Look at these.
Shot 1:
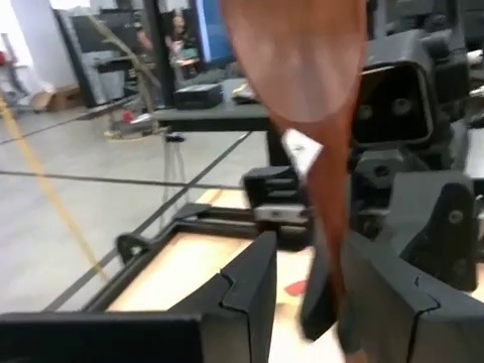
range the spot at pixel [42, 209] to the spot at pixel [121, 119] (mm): 2219
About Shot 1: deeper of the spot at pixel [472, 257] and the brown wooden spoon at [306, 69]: spot at pixel [472, 257]
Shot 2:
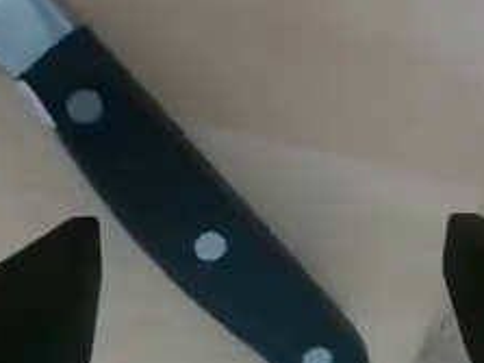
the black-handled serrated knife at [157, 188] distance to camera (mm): 127
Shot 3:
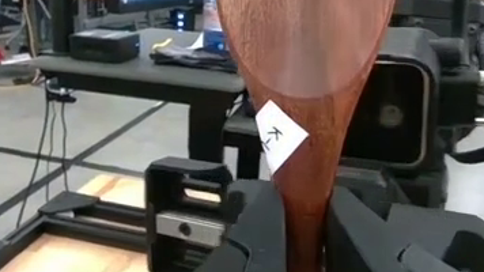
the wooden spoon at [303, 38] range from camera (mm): 92
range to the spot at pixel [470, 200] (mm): 2570
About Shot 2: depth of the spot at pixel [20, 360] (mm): 74
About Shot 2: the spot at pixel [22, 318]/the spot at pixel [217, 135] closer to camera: spot at pixel [22, 318]
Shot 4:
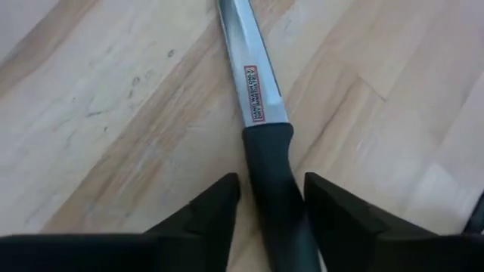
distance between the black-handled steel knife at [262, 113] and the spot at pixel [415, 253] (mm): 69
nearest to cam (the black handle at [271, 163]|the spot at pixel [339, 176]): black handle at [271, 163]
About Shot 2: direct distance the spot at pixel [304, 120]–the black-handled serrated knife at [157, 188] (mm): 35
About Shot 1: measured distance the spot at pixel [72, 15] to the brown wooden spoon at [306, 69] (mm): 5486
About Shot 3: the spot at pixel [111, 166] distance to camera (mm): 2797
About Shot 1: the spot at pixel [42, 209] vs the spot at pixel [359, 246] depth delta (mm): 3009
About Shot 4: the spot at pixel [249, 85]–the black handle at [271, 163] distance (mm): 33
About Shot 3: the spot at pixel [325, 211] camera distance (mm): 93
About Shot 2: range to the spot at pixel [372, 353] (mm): 171
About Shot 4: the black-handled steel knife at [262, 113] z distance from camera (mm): 101
